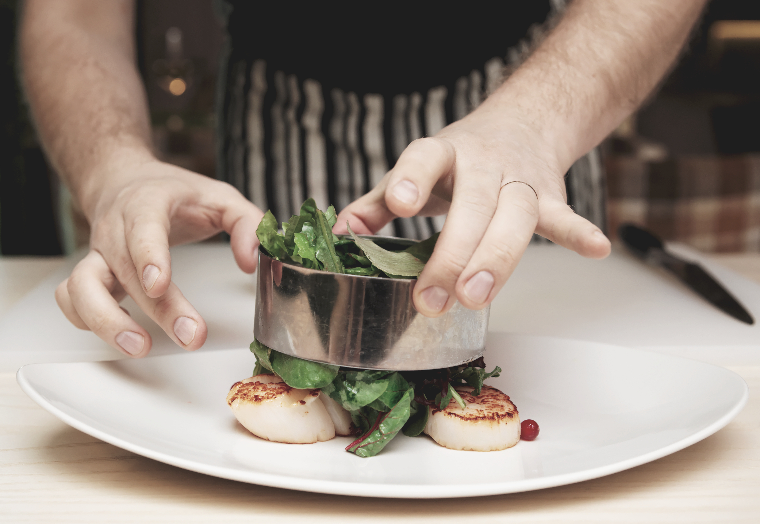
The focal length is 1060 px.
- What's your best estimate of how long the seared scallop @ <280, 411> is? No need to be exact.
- 44 mm
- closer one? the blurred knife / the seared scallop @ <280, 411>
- The seared scallop
